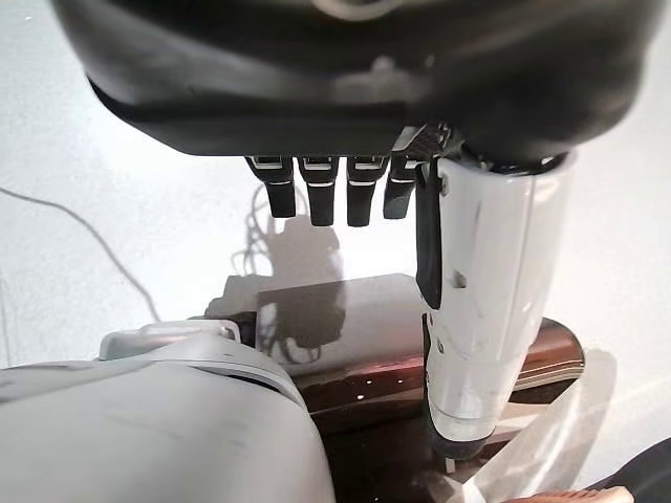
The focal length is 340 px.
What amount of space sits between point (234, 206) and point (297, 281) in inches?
6.38

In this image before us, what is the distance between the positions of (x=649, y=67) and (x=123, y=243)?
110.1 cm

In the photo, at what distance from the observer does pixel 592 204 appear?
697mm

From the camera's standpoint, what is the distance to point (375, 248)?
0.60 metres

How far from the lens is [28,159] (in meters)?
0.51

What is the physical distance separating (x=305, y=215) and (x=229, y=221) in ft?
0.41

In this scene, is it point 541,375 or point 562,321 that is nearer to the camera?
point 541,375

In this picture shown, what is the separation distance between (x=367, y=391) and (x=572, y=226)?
0.65 meters

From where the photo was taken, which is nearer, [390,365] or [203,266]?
[390,365]

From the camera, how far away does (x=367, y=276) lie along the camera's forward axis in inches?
23.45

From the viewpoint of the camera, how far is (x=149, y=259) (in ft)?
1.74

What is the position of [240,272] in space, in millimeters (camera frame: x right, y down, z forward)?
(-169, 44, 554)

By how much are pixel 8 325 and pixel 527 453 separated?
0.88 m

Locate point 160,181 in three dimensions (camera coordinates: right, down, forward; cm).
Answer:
(-29.5, -10.3, 54.7)

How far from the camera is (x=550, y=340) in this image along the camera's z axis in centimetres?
26.6

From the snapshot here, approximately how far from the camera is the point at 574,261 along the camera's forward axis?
0.68m

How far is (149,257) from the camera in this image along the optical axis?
52.9cm

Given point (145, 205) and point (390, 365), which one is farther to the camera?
point (145, 205)

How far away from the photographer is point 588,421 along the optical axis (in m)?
0.66

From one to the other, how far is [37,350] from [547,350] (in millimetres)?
650

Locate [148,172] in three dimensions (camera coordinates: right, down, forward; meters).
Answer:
(-0.313, -0.118, 0.544)
